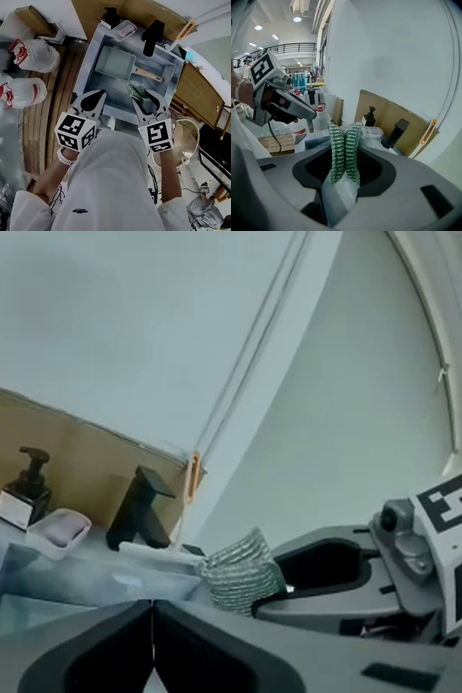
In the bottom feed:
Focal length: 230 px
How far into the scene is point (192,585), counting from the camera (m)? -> Its depth is about 0.492 metres.
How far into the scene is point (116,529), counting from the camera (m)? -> Its depth is about 0.402 metres.
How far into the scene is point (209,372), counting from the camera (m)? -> Its depth is about 0.535 metres.
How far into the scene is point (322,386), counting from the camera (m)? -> Its depth is about 0.820 metres.
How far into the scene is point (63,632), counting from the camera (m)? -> Its depth is about 0.052 metres.
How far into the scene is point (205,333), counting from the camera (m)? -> Its depth is about 0.501 metres.
